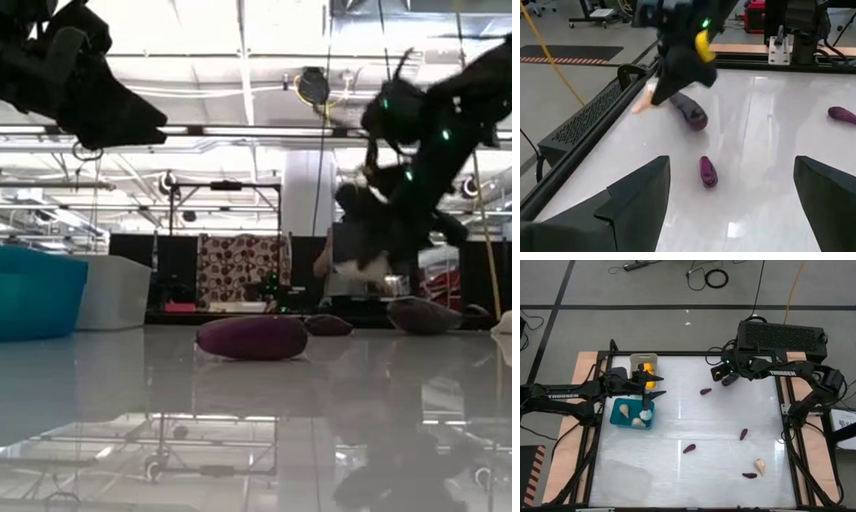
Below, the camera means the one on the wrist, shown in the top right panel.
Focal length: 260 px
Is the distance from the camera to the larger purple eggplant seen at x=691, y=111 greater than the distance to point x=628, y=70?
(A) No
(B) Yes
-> (A) No
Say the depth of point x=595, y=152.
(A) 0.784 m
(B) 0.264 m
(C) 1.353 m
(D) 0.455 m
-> (D) 0.455 m
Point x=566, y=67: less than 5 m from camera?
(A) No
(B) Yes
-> (B) Yes
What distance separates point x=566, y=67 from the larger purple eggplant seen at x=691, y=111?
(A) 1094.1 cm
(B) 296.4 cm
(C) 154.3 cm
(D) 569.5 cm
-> (B) 296.4 cm
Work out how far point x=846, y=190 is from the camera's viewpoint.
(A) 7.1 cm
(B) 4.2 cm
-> (A) 7.1 cm
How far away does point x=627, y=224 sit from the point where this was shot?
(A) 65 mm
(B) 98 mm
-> (A) 65 mm
